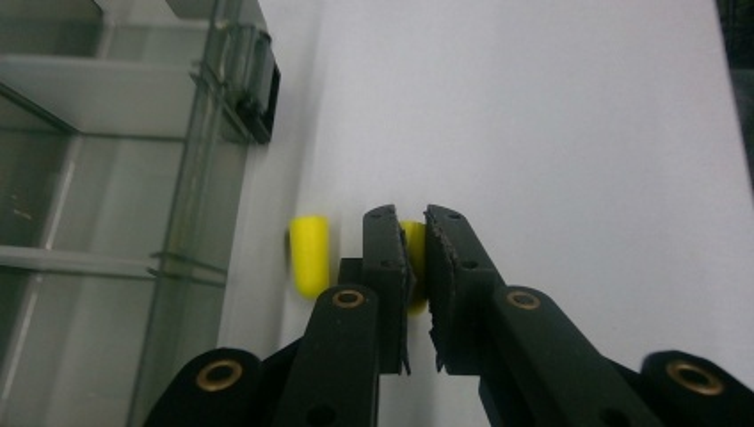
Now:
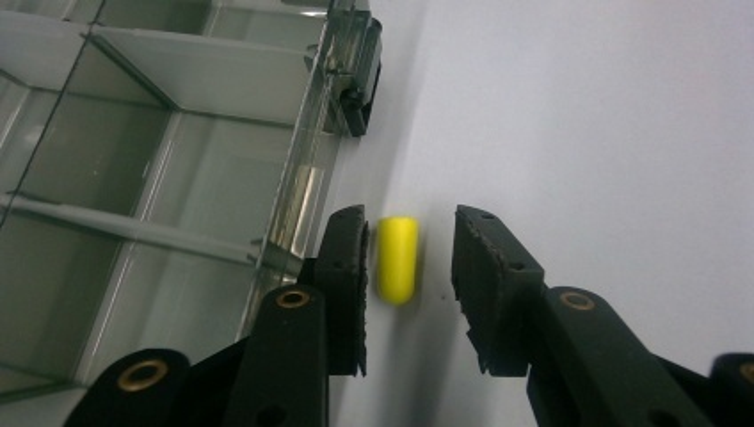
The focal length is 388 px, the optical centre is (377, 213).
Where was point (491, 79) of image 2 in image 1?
[387, 79]
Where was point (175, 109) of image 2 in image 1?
[73, 133]
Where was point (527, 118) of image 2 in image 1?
[422, 112]
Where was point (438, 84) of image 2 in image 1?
[338, 87]
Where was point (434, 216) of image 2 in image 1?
[346, 214]
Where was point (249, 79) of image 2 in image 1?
[143, 97]
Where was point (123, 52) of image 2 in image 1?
[0, 79]
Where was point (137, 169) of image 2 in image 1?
[37, 198]
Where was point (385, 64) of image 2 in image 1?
[284, 72]
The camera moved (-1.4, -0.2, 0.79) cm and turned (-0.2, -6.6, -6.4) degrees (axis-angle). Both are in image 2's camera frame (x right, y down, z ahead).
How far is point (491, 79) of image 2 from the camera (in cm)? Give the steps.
In image 1: (387, 79)
Lens distortion: small
With the camera's turn undone = (387, 79) rotated by (0.2, 6.6, 6.4) degrees = (447, 80)
Parallax in x = 447 - 491 = -44 px
Pixels from centre = 447 - 377 = 70 px
Depth = (focal length × move right - pixels from centre × move ahead) / parallax = (388 × (-1.4) - 70 × 0.79) / (-44) = (-543.2 - 55.3) / (-44) = -598.5 / (-44) = 13.6 cm
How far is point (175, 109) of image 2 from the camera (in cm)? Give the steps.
In image 1: (73, 133)
Lens distortion: small
With the camera's turn undone = (73, 133) rotated by (0.2, 6.6, 6.4) degrees = (149, 109)
Parallax in x = 149 - 175 = -26 px
Pixels from centre = 149 - 377 = -228 px
Depth = (focal length × move right - pixels from centre × move ahead) / parallax = (388 × (-1.4) - (-228) × 0.79) / (-26) = (-543.2 - (-180.12)) / (-26) = -363.08 / (-26) = 14.0 cm
